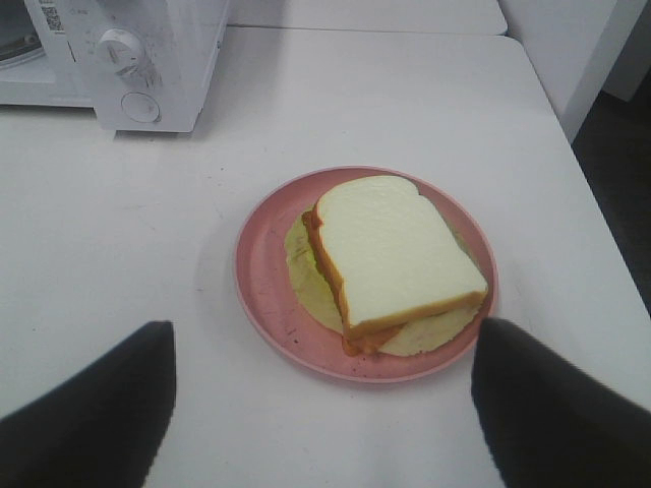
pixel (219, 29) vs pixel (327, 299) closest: pixel (327, 299)
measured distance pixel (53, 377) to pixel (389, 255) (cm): 26
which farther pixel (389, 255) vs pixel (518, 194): pixel (518, 194)
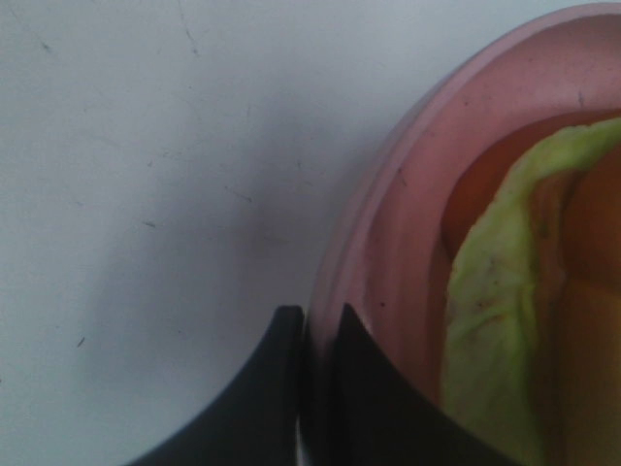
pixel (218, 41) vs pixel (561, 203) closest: pixel (561, 203)
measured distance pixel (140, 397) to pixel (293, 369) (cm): 14
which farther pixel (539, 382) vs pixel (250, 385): pixel (539, 382)
